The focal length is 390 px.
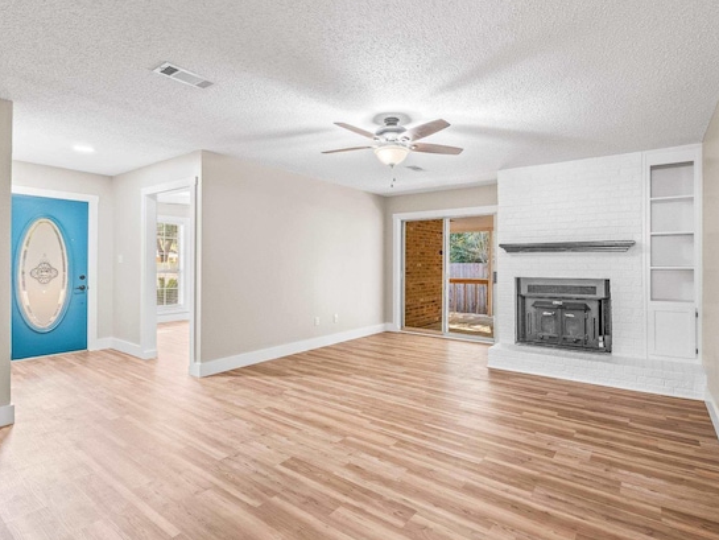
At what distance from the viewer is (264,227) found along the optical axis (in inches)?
206

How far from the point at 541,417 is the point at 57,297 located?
6.17m

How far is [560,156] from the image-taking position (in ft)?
14.7

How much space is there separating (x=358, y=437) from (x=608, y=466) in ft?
5.46

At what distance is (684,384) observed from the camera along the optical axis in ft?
11.9

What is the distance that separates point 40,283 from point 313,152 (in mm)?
4064

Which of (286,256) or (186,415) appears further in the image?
(286,256)

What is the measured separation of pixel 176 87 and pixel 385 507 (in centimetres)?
309

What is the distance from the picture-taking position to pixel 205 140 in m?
4.17

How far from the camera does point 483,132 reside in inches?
146

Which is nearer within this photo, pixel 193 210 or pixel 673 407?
pixel 673 407

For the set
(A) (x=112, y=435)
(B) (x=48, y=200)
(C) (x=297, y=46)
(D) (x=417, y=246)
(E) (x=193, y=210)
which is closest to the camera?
(C) (x=297, y=46)

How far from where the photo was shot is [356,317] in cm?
684

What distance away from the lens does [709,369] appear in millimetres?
3407

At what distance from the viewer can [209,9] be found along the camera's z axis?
79.0 inches

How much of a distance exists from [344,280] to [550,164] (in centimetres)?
354

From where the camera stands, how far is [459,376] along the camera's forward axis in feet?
14.5

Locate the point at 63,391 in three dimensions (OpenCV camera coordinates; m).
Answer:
(-2.91, 1.20, 4.06)

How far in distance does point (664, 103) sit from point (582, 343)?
2.65 meters

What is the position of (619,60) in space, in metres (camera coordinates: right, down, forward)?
(1.64, -1.32, 2.36)

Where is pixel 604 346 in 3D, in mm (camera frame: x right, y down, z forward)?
(2820, 877, 4318)

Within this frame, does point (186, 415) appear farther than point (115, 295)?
No

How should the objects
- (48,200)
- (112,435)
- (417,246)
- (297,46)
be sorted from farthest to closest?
(417,246) → (48,200) → (112,435) → (297,46)
